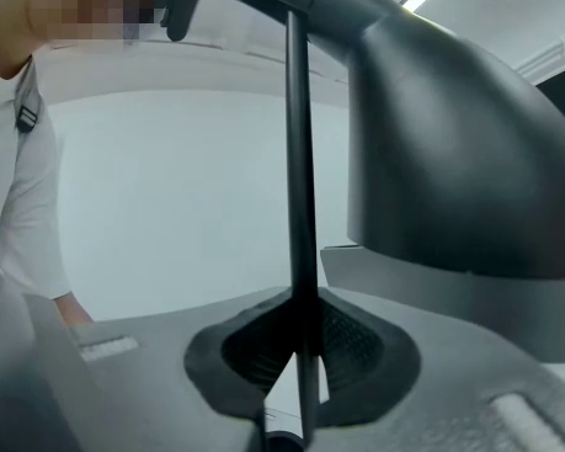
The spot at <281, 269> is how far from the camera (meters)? about 1.510 m
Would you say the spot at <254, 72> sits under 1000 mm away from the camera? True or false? false
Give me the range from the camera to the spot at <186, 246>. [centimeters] about 127.8 cm
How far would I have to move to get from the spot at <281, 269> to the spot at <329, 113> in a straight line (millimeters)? about 2038 mm
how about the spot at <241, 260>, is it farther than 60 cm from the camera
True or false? true
